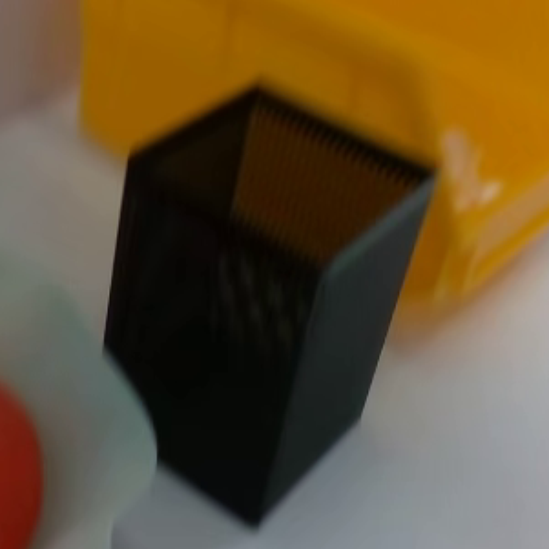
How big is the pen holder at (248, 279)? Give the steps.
Real size ~ 12.9 cm
Edges: (185, 476), (302, 109)
Apparent size = sqrt((302 - 185)**2 + (476 - 109)**2) = 385 px
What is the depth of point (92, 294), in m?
0.450
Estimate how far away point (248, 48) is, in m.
0.447
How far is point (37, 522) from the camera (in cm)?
32.0
